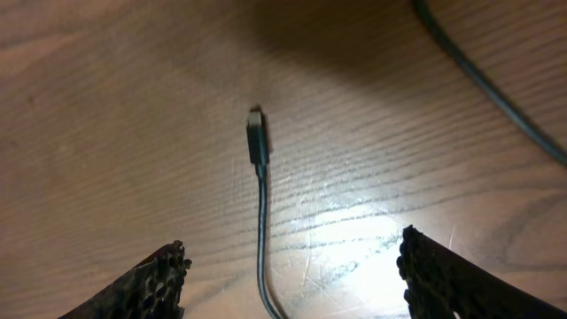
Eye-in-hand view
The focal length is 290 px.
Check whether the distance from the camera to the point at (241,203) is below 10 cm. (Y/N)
N
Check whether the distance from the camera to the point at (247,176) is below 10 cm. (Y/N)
N
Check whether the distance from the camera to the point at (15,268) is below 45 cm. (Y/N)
Y
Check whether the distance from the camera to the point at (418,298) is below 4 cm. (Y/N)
N
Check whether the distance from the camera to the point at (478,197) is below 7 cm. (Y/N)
N
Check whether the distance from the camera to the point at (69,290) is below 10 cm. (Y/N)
N
